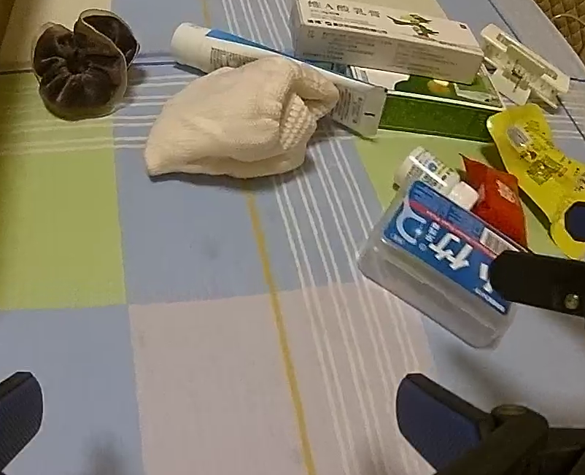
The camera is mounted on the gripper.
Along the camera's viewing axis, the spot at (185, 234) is 0.26 metres out.
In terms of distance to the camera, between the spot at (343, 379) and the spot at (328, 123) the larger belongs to the spot at (328, 123).
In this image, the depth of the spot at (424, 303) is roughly 0.26 metres.
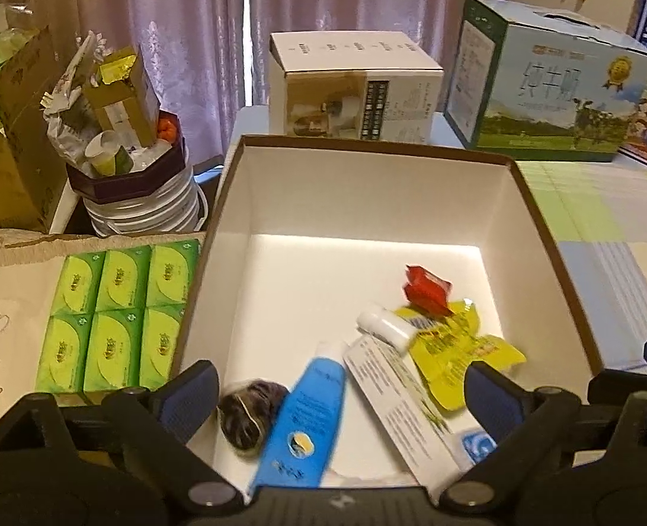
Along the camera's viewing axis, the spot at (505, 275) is 0.36 metres out.
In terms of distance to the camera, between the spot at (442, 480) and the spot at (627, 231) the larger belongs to the spot at (627, 231).
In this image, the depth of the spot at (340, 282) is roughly 0.39 metres.
